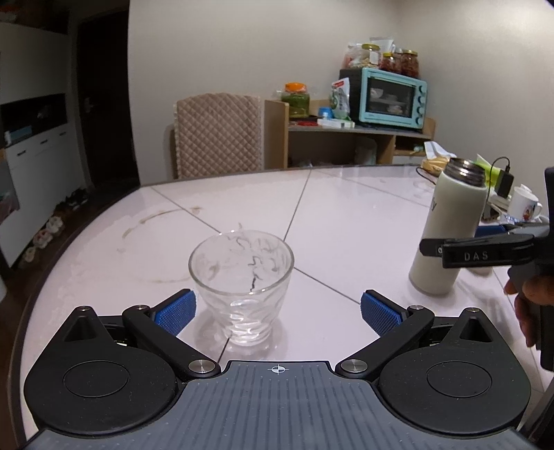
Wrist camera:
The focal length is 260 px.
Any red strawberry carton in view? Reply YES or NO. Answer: NO
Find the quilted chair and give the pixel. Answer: (x=218, y=135)
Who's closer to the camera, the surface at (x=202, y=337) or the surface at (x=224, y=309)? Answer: The nearer one is the surface at (x=224, y=309).
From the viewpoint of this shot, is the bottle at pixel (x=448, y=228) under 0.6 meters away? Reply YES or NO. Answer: YES
